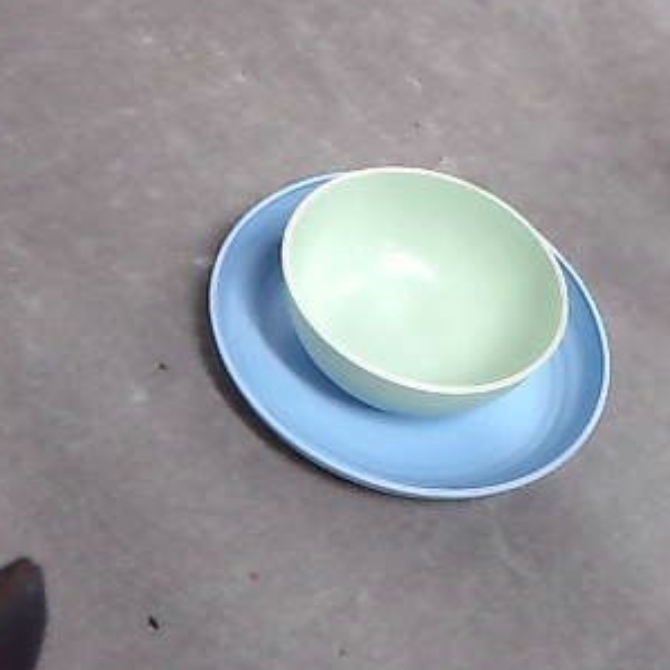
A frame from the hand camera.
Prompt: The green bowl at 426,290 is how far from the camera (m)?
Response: 0.518 meters

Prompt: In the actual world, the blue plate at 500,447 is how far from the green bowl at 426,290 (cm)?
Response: 9.5 centimeters

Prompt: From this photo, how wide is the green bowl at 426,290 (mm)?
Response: 132 millimeters

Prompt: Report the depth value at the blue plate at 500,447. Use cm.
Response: 47.2 centimeters

